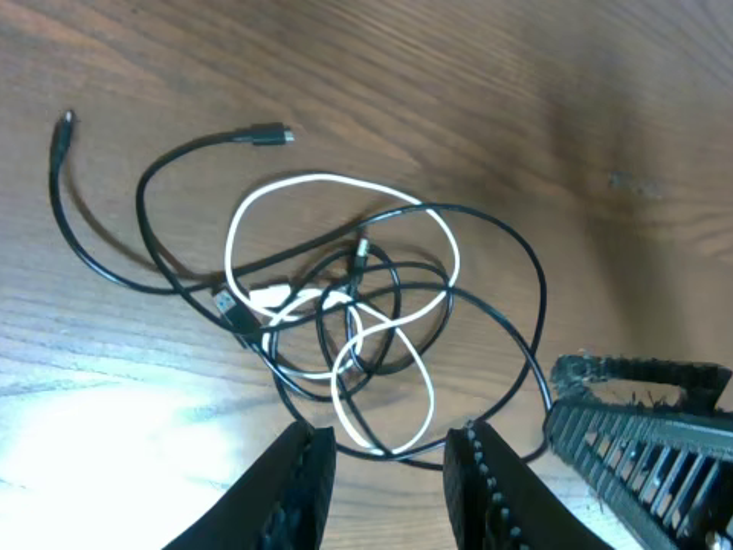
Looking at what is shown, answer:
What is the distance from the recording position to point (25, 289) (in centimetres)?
28.4

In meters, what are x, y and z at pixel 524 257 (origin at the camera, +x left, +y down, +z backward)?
(-0.138, -0.015, -0.428)

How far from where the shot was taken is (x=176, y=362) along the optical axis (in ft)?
1.048

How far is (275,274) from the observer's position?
34.0cm

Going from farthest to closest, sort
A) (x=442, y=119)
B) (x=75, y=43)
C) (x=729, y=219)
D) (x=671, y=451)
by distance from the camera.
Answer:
(x=729, y=219)
(x=442, y=119)
(x=75, y=43)
(x=671, y=451)

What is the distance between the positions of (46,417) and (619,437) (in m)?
0.301

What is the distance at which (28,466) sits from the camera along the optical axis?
0.291 m

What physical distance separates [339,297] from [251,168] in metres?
0.107

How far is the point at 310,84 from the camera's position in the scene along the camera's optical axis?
1.113 feet

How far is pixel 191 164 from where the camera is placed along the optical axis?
1.027 feet

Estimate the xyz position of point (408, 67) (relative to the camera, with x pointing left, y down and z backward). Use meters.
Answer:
(-0.032, -0.154, -0.368)

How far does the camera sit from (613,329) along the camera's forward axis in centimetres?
48.1

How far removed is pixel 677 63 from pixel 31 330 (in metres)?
0.600

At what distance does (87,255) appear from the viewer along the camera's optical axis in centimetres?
29.4

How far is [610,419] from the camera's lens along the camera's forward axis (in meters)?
0.172

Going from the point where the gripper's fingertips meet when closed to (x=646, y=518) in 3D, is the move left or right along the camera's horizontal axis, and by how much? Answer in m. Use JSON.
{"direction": "right", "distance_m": 0.092}

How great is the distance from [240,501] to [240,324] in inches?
10.86

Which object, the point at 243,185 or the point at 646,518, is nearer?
the point at 646,518

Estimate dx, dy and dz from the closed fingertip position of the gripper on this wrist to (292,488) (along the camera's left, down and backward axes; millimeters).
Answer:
(15, -2, 20)

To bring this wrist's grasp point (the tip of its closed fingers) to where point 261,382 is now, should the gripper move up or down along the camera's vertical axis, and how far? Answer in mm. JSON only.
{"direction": "down", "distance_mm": 40}

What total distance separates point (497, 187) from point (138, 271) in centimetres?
27.7

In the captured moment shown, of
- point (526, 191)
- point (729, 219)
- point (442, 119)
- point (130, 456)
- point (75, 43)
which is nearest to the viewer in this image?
point (75, 43)

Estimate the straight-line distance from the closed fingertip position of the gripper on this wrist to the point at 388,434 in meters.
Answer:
0.306

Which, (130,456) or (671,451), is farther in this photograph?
(130,456)

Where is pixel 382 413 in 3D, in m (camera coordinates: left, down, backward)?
(-0.013, 0.106, -0.383)

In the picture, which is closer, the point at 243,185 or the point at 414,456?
the point at 243,185

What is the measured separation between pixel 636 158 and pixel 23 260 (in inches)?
19.95
